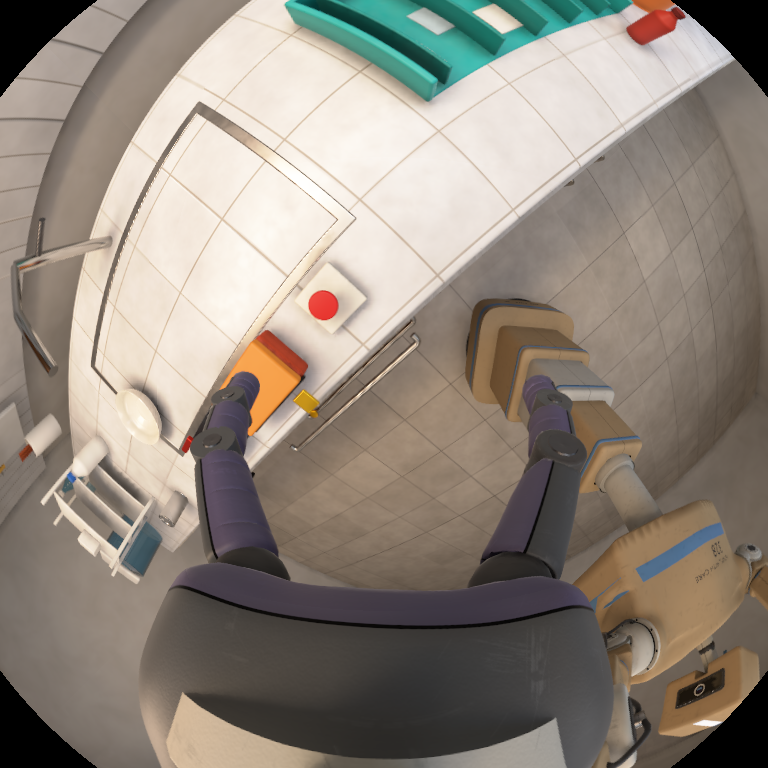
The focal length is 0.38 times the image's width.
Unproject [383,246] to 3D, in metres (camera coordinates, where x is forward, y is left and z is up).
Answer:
(0.434, 0.001, 0.224)

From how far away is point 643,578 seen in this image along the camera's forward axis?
276 mm

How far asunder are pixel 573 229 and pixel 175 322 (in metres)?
1.690

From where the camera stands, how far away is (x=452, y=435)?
1.754m

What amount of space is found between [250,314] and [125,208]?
0.430 m

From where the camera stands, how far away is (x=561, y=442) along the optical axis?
8.1 cm

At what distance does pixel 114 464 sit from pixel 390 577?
3.025 meters

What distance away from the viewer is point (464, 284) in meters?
1.312

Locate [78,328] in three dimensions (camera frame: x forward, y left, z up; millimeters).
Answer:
(505, 919, 167)

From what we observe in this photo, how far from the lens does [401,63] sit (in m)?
0.225

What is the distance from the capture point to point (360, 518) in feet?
7.276

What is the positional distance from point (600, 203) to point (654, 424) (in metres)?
1.872

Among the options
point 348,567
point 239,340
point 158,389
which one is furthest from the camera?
point 348,567

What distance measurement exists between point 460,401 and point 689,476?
11.471 ft

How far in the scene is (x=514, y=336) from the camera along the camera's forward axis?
3.533 ft

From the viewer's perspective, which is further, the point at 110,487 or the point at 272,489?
the point at 272,489

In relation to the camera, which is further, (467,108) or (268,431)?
(268,431)

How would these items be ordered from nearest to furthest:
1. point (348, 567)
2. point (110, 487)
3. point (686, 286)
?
point (110, 487) < point (686, 286) < point (348, 567)

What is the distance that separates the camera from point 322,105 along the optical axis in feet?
1.015

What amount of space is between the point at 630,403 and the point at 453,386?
144.9cm

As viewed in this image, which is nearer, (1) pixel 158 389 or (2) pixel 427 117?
(2) pixel 427 117

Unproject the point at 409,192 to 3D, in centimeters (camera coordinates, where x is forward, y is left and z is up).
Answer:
(38.8, -4.0, 30.4)

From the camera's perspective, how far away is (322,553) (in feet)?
8.481
